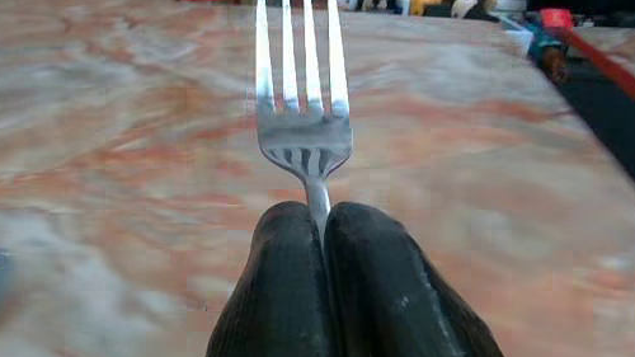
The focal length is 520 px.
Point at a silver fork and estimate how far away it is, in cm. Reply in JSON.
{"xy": [309, 141], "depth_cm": 12.7}
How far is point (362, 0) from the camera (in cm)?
136.1
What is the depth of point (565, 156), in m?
0.386
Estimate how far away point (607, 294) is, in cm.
25.5
